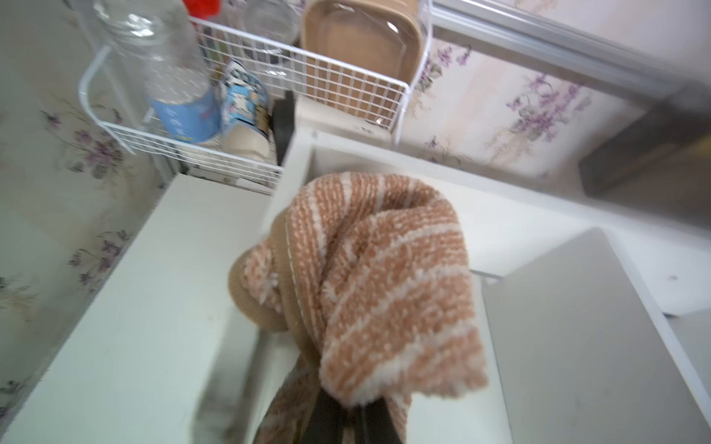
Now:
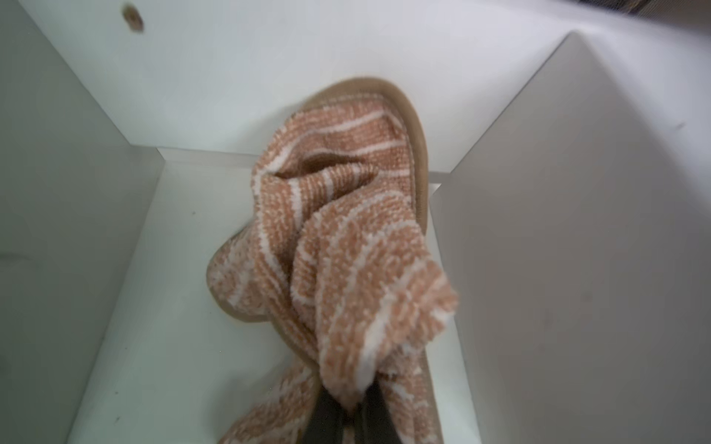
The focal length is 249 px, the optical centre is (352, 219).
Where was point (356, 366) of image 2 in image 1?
moved
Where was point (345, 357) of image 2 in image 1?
moved
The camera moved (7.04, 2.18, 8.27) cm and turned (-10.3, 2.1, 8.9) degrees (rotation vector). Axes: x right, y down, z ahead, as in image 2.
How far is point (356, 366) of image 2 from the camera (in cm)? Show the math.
Same point in image 1: it moved, so can't triangulate
Depth ≈ 7.1 cm
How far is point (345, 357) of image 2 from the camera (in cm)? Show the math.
Same point in image 1: it moved, so can't triangulate
Depth ≈ 7.3 cm
